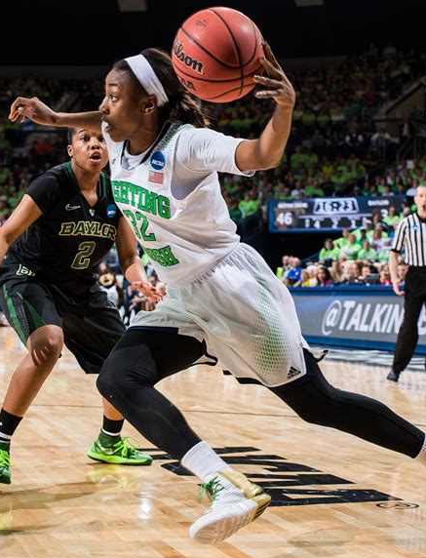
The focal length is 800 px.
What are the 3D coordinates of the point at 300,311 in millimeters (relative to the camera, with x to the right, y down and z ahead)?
(1431, 532, 13005)

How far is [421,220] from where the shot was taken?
27.2 feet

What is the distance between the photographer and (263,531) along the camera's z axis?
3013mm

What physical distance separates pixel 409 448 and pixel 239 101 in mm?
24282

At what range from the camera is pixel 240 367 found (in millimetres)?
2956

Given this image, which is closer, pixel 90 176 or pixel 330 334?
pixel 90 176

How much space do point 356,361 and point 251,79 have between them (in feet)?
25.6

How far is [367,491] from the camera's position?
367cm

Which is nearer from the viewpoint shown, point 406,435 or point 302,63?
point 406,435

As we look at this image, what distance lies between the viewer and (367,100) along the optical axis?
24502mm

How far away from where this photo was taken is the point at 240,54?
110 inches

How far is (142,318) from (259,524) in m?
0.92

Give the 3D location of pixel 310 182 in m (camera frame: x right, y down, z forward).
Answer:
(2.43, -2.39, 19.81)

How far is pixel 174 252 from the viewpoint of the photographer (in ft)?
9.58

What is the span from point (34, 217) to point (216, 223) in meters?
1.25

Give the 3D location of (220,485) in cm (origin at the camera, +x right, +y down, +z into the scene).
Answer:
(2, 64, 248)

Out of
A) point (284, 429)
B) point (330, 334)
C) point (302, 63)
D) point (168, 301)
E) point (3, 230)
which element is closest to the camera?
point (168, 301)

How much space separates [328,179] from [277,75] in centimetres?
1796

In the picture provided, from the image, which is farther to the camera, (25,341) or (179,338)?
(25,341)

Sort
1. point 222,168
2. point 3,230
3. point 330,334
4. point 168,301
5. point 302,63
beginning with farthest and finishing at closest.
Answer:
point 302,63
point 330,334
point 3,230
point 168,301
point 222,168

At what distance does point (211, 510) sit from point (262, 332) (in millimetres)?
705

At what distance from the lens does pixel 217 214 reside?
294cm

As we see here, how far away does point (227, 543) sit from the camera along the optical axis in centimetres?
286
